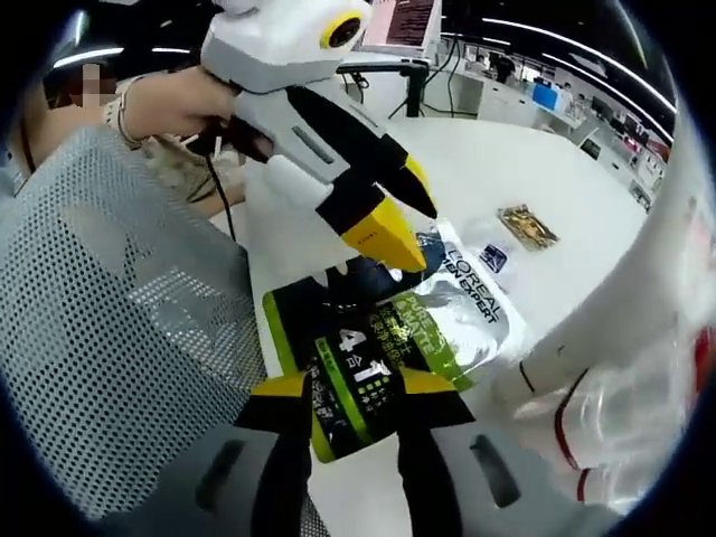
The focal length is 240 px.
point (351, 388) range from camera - 0.116 meters
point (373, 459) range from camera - 0.094 meters
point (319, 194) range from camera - 0.098 meters
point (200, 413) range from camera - 0.087 meters
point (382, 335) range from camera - 0.135 meters
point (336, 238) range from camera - 0.189 meters
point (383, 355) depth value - 0.127 meters
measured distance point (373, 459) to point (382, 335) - 0.074 meters
